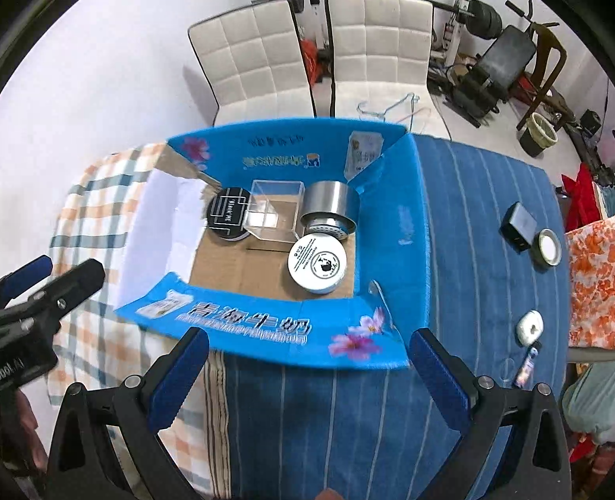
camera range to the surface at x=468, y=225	30 centimetres.
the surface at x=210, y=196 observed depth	35 centimetres.
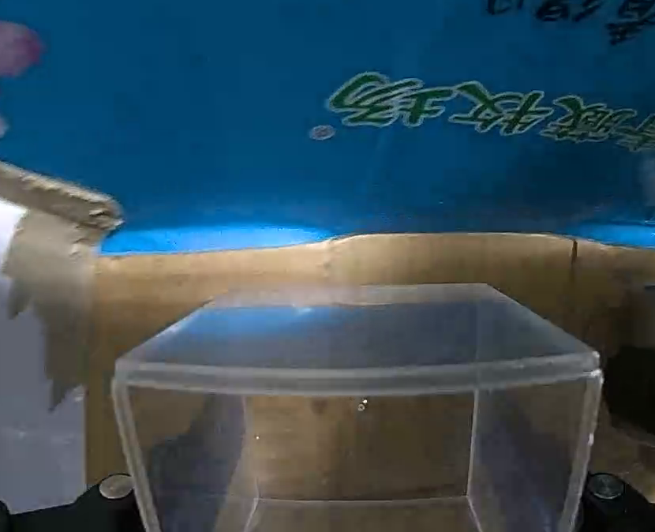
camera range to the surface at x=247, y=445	14 centimetres.
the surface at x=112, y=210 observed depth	11 centimetres.
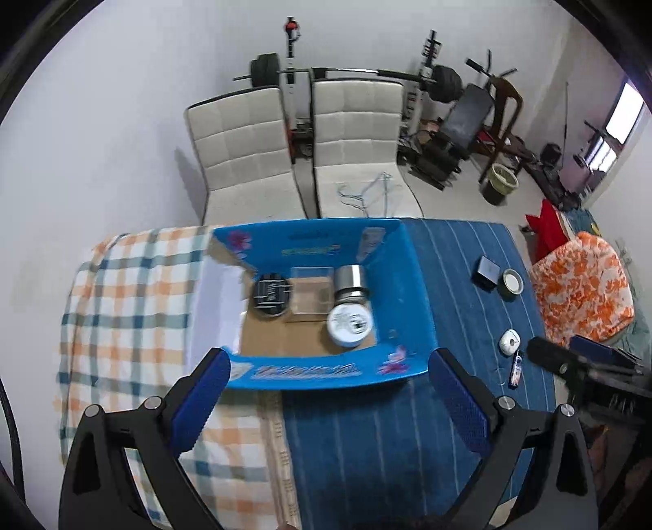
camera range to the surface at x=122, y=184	58 centimetres.
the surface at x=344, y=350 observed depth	41 centimetres.
